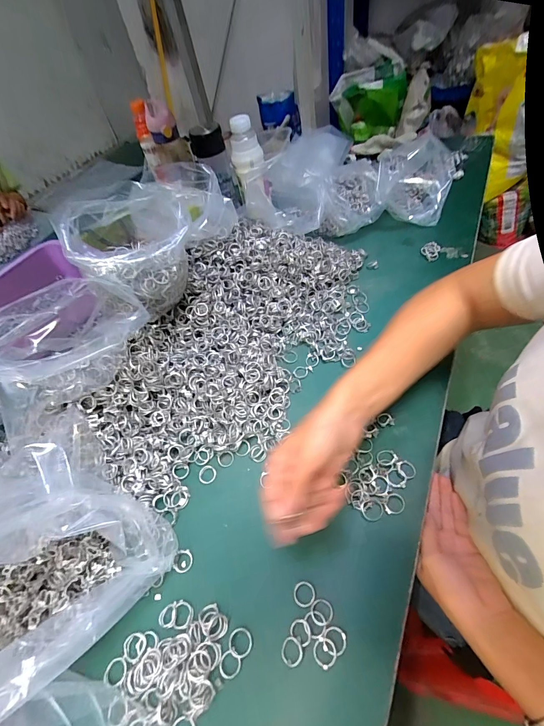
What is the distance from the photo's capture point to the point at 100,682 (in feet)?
1.00

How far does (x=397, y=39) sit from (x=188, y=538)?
2094 mm

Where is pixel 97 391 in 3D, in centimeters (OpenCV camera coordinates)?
(-23.4, 3.8, 45.1)

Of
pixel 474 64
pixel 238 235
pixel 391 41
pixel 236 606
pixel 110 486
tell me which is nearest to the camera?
pixel 236 606

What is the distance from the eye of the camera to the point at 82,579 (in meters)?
0.35

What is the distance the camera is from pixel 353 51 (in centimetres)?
156.1

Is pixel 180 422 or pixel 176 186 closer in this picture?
pixel 180 422

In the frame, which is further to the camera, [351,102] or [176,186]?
[351,102]

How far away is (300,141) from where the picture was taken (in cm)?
81.0

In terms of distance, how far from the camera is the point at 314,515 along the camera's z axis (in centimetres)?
29.0

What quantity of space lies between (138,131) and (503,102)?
1.38m

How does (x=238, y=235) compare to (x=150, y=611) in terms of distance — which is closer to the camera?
(x=150, y=611)

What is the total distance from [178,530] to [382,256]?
1.823 feet

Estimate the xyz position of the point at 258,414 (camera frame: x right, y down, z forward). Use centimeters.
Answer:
(-1.8, 7.0, 45.8)

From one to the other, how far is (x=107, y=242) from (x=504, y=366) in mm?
1166

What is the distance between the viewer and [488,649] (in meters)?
0.28

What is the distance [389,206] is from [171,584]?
723mm

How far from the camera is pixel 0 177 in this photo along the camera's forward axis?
3.622 ft

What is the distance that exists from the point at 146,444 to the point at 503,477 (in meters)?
0.39

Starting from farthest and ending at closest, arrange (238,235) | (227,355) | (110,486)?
1. (238,235)
2. (227,355)
3. (110,486)

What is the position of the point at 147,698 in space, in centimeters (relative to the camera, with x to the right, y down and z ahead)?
(-11.3, 30.3, 30.4)

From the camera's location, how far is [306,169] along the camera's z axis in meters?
0.79

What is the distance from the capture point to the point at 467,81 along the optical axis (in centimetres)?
139.6
